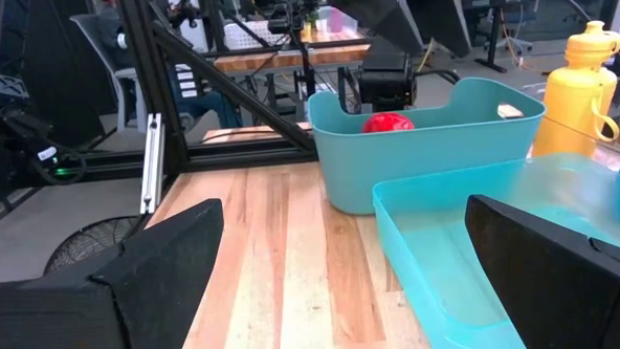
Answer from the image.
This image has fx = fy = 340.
Question: Which side should I shove the pull-tab lid from, right or left, so it slides out of the frame across the more distant side edge?
Answer: Right

Question: To slide the pull-tab lid to the horizontal centre of the photo, which way should it move, left or right?
Answer: Left

